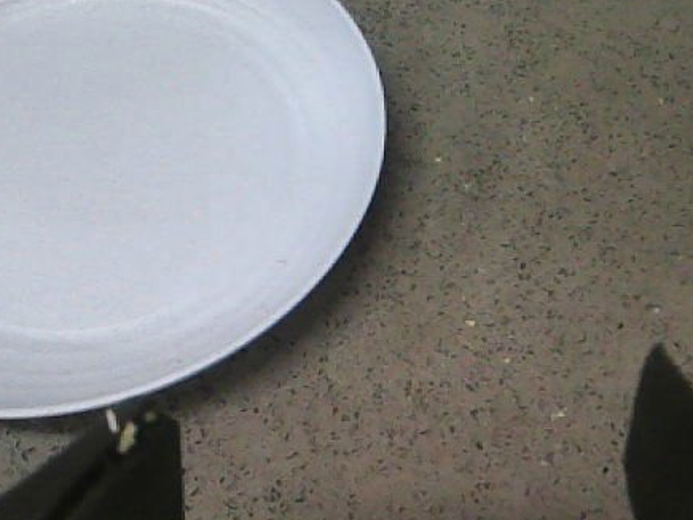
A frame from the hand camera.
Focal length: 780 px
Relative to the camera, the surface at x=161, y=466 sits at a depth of 4.3 inches.
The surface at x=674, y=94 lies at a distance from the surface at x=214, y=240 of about 8.1 inches.
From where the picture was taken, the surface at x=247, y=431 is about 10.5 inches away.
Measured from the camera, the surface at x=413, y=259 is 11.7 inches away.
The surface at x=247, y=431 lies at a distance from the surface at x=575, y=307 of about 4.9 inches.
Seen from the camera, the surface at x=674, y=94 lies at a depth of 13.2 inches.
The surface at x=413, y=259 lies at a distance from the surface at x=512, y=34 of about 5.1 inches.
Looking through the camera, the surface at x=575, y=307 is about 11.3 inches away.
